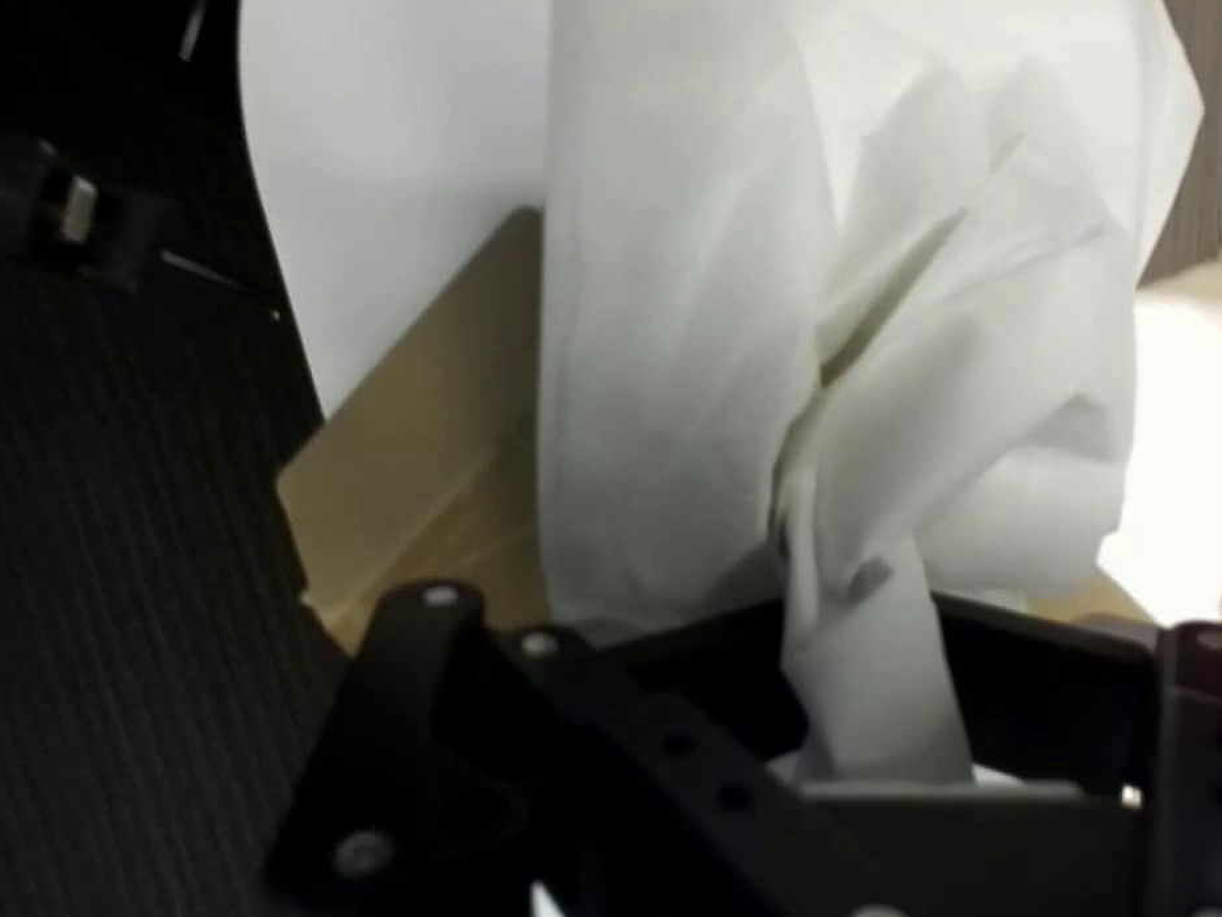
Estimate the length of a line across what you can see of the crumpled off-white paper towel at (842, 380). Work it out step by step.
True span: about 8.2 cm
Edges: (539, 373), (1134, 388)
Span in the image = sqrt((1134 - 539)^2 + (388 - 373)^2) = 595 px
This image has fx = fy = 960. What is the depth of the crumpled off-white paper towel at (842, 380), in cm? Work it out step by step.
Distance = focal length * true span / span in the image = 960 * 8.2 / 595 = 13.2 cm
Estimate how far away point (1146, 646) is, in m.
0.120
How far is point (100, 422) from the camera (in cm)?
111.2
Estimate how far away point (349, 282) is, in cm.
28.7
